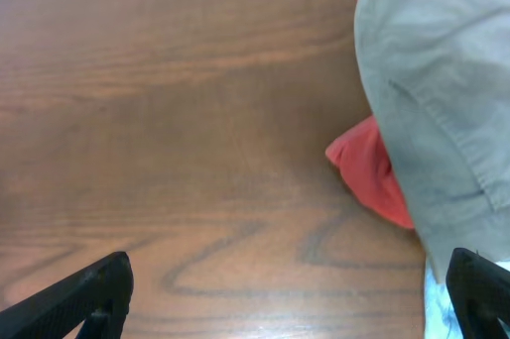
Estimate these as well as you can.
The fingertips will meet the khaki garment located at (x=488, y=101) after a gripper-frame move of 170 mm to the right, 3 mm up and 197 mm forward.
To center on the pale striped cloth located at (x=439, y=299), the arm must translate right.
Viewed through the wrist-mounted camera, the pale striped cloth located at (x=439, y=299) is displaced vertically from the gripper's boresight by 137 mm down.
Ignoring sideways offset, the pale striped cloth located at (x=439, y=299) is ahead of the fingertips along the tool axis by 114 mm.
